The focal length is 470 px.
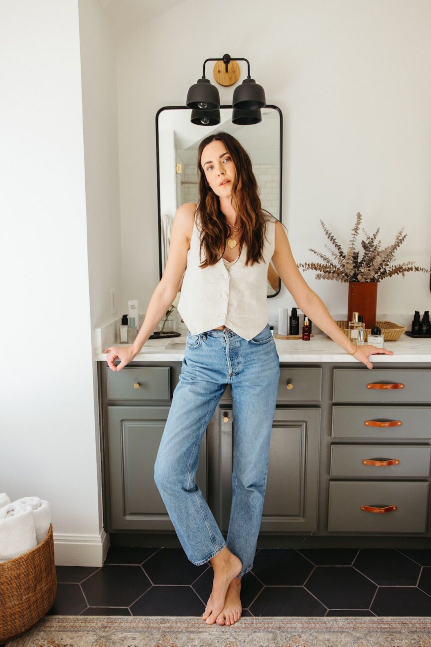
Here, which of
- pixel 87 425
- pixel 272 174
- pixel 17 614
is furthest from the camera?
pixel 272 174

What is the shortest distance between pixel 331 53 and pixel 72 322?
194 cm

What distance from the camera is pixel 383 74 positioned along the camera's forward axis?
250 centimetres

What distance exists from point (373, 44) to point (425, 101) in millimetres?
407

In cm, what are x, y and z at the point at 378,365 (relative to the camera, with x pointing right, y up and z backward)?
(73, -19, -209)

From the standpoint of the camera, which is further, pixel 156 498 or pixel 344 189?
pixel 344 189

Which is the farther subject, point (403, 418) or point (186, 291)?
point (403, 418)

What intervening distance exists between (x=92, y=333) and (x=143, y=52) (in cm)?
159

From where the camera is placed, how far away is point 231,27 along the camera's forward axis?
2.48 metres

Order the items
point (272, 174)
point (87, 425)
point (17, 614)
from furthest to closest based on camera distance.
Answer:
point (272, 174) → point (87, 425) → point (17, 614)

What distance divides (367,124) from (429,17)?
2.01ft

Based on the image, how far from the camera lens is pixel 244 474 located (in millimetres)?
1840

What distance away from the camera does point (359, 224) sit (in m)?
2.52

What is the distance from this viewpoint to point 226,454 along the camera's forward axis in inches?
84.4

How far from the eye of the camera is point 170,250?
6.07 ft

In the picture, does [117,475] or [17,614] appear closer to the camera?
[17,614]

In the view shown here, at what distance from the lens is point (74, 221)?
1968 mm

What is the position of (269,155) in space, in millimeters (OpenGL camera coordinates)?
(294, 907, -2539)

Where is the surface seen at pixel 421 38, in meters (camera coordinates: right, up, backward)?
(1.09, 1.50, -2.47)

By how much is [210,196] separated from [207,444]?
1.10 metres

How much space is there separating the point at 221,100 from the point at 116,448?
74.2 inches

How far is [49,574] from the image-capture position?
180 centimetres

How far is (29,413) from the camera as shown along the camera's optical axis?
2.08 m
